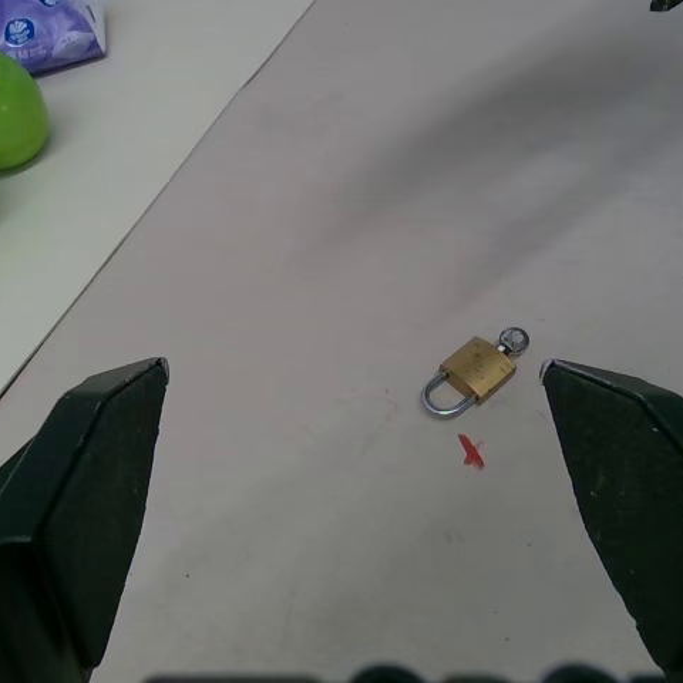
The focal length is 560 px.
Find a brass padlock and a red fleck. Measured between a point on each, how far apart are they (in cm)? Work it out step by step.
Brass padlock: pixel (481, 366), depth: about 22.6 cm
Red fleck: pixel (474, 458), depth: about 20.8 cm
Difference across the image: about 3.5 cm
Depth difference = 22.6 - 20.8 = 1.8 cm
Total distance = sqrt(difference across the image^2 + depth difference^2) = sqrt(3.5^2 + 1.8^2) = 3.9 cm
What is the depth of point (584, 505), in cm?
8.8
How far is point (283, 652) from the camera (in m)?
0.177
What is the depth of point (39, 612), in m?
0.061
